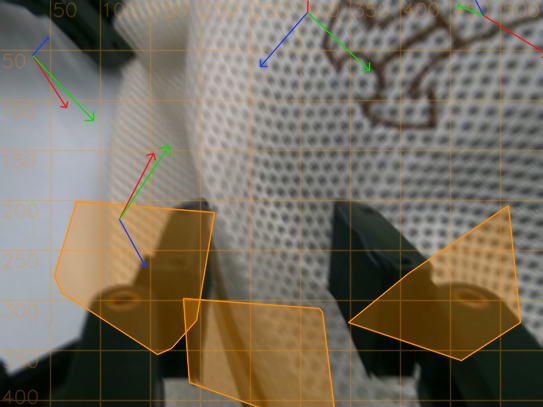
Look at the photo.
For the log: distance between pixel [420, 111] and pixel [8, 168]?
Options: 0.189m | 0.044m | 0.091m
0.189m
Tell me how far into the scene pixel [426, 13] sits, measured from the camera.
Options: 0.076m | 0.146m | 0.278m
0.146m
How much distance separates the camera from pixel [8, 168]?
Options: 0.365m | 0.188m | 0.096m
0.188m
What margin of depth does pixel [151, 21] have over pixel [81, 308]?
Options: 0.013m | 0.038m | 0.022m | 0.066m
0.038m
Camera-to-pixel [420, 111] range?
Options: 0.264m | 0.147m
0.147m
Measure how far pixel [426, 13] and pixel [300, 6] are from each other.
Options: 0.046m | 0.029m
0.046m
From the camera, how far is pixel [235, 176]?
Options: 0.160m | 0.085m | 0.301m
0.160m
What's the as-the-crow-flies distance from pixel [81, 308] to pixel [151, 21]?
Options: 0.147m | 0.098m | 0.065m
0.147m
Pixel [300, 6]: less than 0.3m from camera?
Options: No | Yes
Yes
